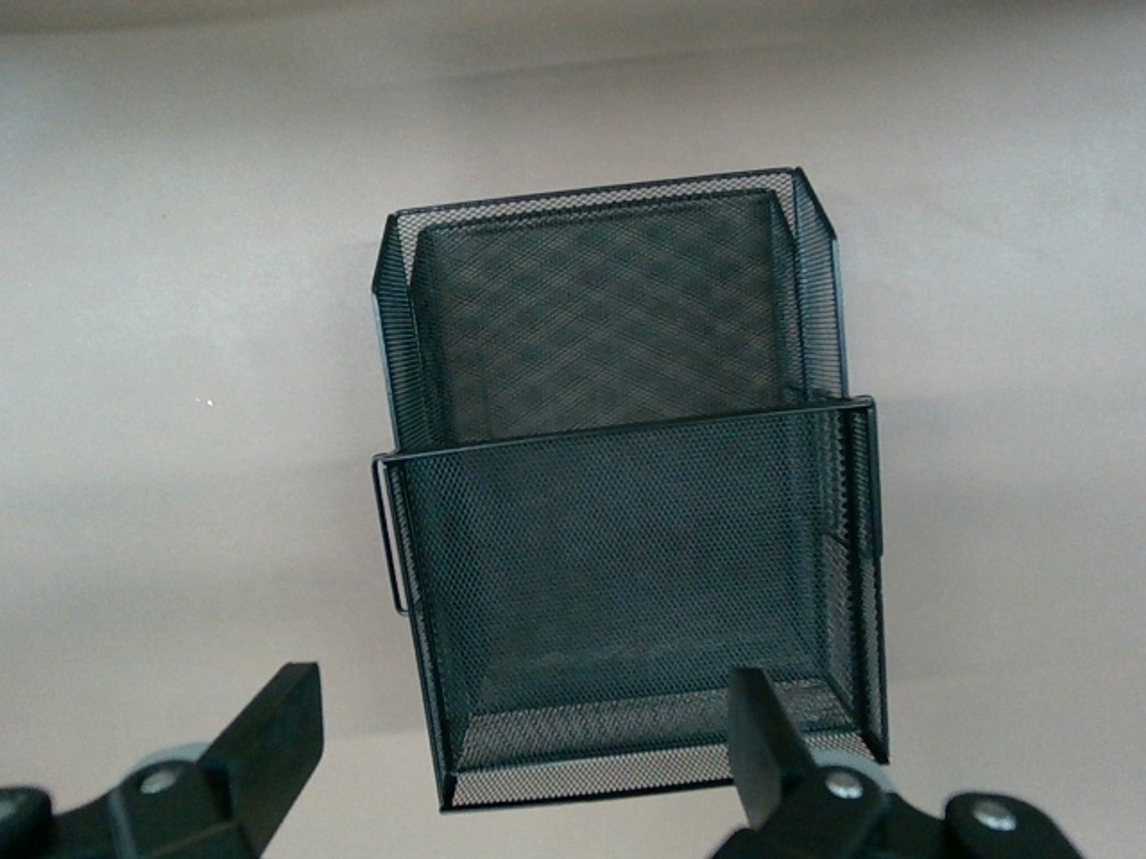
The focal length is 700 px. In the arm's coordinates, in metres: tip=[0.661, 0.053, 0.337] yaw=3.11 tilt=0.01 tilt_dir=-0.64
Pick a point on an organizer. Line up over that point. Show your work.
Organizer: pixel (631, 478)
Spot straight below the gripper: (563, 464)
Offset right in the picture: about 0.047 m
Offset up in the picture: about -0.008 m
Picture right, in the arm's axes = (cos(yaw), sin(yaw)) = (cos(3.11), sin(3.11)) = (-1.000, 0.032)
Picture up, in the arm's axes = (-sin(yaw), cos(yaw)) = (-0.032, -1.000)
Move = offset right * picture right + offset up * picture up = 0.047 * (-1.000, 0.032) + (-0.008) * (-0.032, -1.000) = (-0.047, 0.010) m
New position = tip + move = (0.661, 0.053) + (-0.047, 0.010) = (0.614, 0.063) m
Length of the move = sqrt((-0.047)^2 + 0.010^2) = 0.048 m
Lined up to begin with (within 0.02 m)? 0.048 >= 0.02, so no
